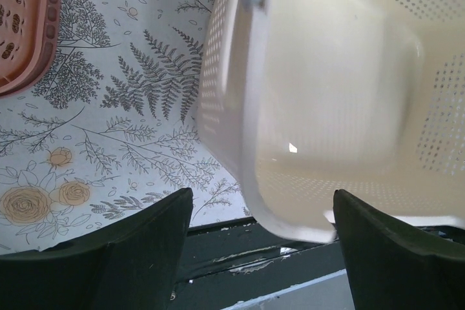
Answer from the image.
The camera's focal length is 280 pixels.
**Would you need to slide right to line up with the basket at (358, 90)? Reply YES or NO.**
YES

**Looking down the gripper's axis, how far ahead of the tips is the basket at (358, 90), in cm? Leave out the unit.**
24

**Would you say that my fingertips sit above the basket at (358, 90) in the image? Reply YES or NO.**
NO

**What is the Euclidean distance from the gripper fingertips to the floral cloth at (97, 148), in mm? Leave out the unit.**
221

